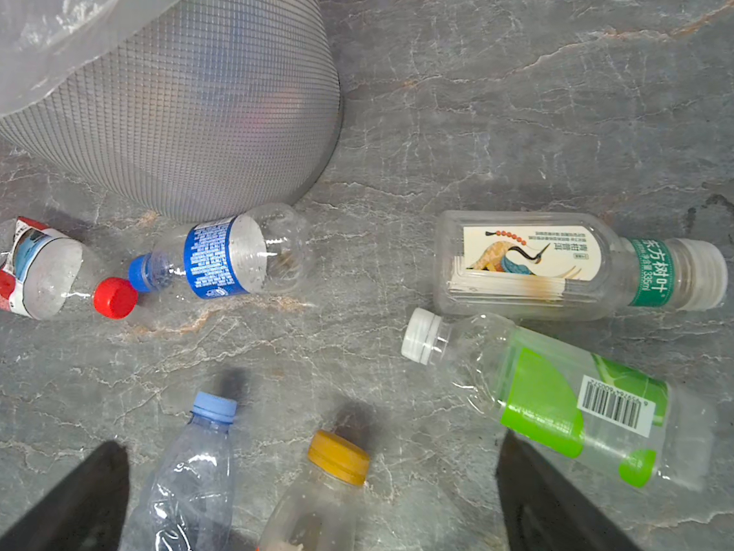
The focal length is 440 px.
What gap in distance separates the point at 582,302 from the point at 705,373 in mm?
98

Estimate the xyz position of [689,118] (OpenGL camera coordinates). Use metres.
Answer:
(0.232, 0.110, -0.340)

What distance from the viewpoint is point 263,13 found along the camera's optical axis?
209 mm

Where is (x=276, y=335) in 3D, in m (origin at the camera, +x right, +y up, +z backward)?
(-0.075, -0.044, -0.353)

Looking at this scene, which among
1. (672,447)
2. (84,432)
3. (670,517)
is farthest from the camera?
(84,432)

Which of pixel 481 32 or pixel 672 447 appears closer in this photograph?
pixel 672 447

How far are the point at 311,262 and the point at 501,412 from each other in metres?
0.17

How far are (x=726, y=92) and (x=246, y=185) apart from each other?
0.36 metres

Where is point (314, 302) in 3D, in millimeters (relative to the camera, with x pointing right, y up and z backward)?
(-44, -19, -354)

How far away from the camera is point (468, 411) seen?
0.32m

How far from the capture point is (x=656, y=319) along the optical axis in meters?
0.32

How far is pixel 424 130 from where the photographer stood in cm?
36.8

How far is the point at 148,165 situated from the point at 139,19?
0.11 meters

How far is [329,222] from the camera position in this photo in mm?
366

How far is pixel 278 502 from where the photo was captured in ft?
1.08

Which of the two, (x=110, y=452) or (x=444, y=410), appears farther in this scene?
(x=444, y=410)

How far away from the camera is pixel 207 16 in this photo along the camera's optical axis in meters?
0.18

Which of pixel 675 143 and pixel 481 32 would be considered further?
pixel 481 32

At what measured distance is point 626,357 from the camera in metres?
0.32

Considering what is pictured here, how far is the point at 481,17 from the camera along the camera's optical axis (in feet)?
1.25

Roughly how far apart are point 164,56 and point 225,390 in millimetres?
249

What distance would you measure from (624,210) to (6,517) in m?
0.54

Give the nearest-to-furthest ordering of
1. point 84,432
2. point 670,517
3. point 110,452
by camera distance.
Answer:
1. point 110,452
2. point 670,517
3. point 84,432
